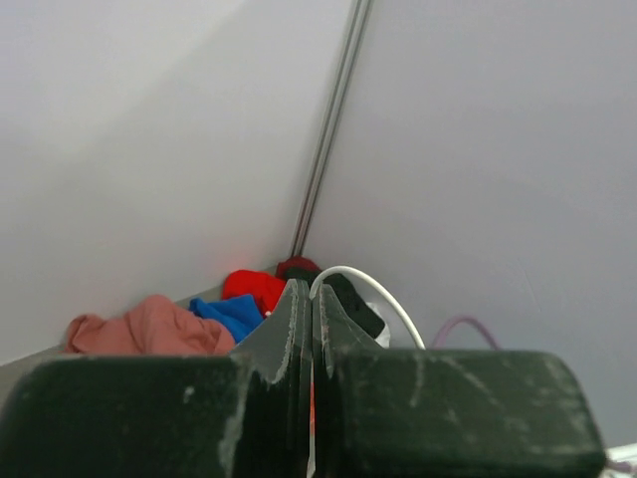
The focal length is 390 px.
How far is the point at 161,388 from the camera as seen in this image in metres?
0.032

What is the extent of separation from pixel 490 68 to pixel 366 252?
1.576ft

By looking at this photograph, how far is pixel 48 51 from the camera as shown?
506 mm

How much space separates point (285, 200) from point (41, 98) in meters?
0.574

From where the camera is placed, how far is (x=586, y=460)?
2.9 centimetres

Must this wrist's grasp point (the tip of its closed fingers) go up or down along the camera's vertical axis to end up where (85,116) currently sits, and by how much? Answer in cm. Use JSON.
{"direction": "up", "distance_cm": 20.5}

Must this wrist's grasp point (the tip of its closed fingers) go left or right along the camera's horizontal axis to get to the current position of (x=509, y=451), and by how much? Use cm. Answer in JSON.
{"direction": "right", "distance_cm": 1.8}

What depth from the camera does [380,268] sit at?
3.147ft

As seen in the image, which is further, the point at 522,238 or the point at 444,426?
the point at 522,238

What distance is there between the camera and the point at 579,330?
2.242ft

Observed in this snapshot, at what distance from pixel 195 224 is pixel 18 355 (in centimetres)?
39.9

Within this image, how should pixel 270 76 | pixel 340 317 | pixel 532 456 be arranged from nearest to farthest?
1. pixel 532 456
2. pixel 340 317
3. pixel 270 76

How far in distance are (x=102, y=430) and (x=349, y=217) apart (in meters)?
0.966

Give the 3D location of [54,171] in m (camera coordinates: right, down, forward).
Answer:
(-0.403, -0.105, 0.588)

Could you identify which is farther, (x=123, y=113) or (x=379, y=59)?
(x=379, y=59)

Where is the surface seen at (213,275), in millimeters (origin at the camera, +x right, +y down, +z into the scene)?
(-264, 85, 975)

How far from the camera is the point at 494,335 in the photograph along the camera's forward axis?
795 mm

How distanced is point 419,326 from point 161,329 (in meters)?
0.564

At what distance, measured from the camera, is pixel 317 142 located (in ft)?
3.195

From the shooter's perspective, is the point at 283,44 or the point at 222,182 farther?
the point at 222,182

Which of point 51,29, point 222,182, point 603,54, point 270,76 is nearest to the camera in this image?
point 51,29

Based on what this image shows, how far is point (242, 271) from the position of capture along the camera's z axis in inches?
40.13

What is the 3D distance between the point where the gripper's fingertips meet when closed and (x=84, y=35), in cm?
57.3

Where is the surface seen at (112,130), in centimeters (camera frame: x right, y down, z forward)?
(-32.8, -17.5, 61.6)

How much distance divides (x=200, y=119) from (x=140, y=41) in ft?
0.536

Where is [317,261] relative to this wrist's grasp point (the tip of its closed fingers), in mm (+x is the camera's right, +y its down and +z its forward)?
(-4, 39, 961)

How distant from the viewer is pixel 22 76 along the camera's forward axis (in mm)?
501
